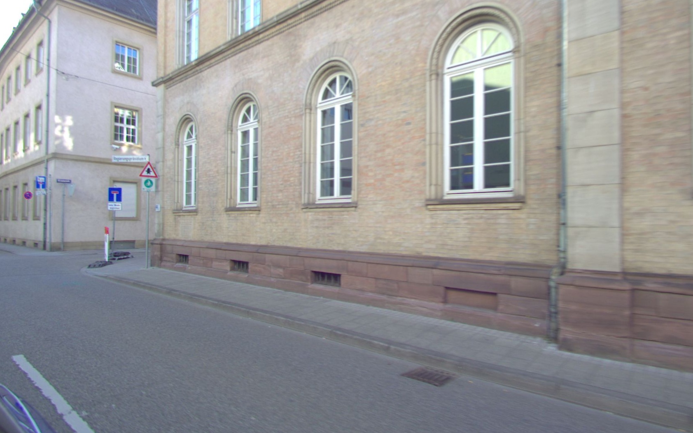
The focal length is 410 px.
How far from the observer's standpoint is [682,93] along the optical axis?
4.20 metres

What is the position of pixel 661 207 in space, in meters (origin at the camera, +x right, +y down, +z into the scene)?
(3.36, -0.09, 4.32)

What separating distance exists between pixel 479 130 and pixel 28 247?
28154 mm

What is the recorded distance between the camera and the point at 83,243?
74.1 feet

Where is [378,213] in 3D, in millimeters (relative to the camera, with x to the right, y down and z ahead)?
(573, -63, 7243)

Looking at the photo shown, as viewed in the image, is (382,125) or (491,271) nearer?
(491,271)

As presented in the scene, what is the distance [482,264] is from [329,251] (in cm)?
315

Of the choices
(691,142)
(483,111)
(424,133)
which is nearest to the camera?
(691,142)

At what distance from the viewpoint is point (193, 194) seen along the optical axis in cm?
1240

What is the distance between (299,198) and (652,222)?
6.13 metres

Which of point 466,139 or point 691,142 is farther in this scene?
point 466,139

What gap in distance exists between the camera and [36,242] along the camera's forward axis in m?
23.6

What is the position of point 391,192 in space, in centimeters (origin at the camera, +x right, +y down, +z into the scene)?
(78, -40, 708)

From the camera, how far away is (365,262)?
7337 millimetres

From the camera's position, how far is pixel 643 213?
4.40m

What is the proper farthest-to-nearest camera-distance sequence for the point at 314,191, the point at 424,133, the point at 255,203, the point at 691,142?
the point at 255,203 → the point at 314,191 → the point at 424,133 → the point at 691,142

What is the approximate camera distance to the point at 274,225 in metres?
9.29

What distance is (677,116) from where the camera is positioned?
4.24 meters

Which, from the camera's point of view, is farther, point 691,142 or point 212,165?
point 212,165

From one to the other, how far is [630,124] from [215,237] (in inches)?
372

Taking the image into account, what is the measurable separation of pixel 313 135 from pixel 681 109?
609cm

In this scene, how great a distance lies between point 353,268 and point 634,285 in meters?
4.36

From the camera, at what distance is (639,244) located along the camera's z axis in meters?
4.42
